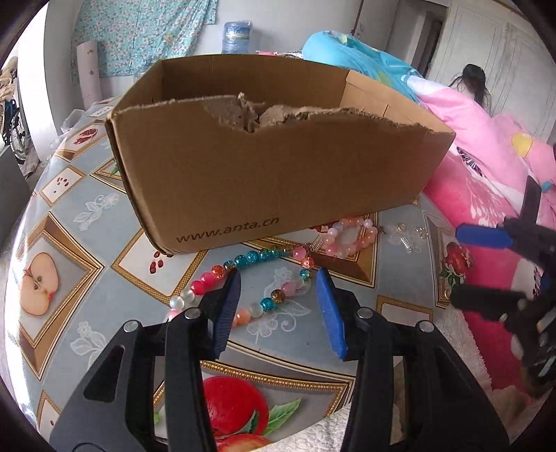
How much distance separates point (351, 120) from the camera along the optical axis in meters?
0.107

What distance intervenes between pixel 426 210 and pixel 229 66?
33.3 centimetres

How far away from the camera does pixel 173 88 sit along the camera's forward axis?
0.712 feet

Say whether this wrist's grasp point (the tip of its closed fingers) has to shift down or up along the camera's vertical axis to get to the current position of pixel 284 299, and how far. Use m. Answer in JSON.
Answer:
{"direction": "down", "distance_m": 0.019}

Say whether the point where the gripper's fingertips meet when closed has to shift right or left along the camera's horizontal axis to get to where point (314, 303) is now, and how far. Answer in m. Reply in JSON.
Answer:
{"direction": "right", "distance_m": 0.025}

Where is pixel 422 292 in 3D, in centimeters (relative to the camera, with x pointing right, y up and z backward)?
(13.4, -6.7, -16.0)

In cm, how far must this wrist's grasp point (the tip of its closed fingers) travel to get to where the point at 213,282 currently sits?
4.6

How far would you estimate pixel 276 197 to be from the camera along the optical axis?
5.47 inches

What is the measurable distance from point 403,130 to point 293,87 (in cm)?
23.2

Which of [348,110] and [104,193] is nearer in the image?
[348,110]

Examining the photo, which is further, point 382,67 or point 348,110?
point 382,67

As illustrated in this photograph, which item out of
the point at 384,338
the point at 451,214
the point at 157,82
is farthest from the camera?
the point at 451,214

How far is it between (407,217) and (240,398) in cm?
24.8

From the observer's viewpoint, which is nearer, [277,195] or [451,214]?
[277,195]

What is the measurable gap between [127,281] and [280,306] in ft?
0.381

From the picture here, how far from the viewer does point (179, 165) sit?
9.3 centimetres

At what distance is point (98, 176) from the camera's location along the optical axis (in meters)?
0.186

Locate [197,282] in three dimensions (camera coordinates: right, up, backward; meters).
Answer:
(-0.055, -0.041, -0.131)

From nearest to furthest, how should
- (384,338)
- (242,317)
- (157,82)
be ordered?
(384,338), (242,317), (157,82)

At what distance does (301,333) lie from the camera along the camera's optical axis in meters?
0.128

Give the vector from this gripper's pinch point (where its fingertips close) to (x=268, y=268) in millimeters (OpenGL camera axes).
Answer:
(-8, -1, -26)

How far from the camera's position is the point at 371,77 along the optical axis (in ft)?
1.359

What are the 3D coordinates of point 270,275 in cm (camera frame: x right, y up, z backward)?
(-0.6, -4.0, -15.4)

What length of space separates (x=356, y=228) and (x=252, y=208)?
0.366 ft

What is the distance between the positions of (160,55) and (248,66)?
1.888 metres

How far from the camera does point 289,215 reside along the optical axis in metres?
0.161

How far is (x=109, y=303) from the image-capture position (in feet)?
0.361
